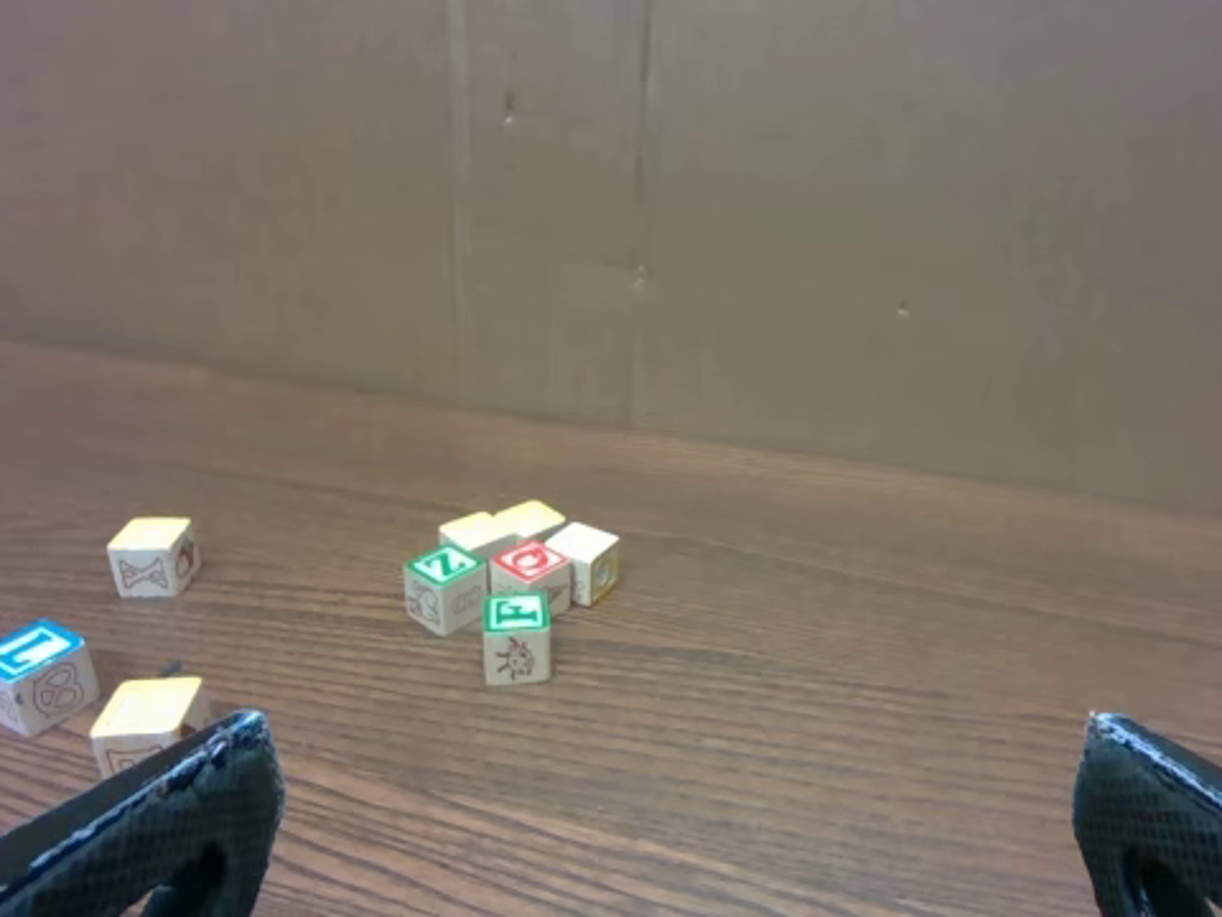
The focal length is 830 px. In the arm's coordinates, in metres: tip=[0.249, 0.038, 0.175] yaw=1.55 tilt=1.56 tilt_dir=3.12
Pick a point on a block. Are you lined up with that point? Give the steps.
Block: pixel (31, 666)
Spot straight below the gripper: below the image
Gap right in the image ≈ -0.253 m
Gap up in the image ≈ 0.192 m
Image right, in the arm's axes = (cos(yaw), sin(yaw)) = (cos(1.55), sin(1.55)) = (0.021, 1.000)
Image up, in the arm's axes = (-sin(yaw), cos(yaw)) = (-1.000, 0.021)
Move = gap right · image right + gap up · image up = -0.253 · (0.021, 1.000) + 0.192 · (-1.000, 0.021) = (-0.197, -0.249) m
Target = tip + move = (0.249, 0.038) + (-0.197, -0.249) = (0.052, -0.211) m
Length of the move = √((-0.197)² + (-0.249)²) = 0.318 m
Lined up (within 0.02 m)? 0.318 ≥ 0.02, so no
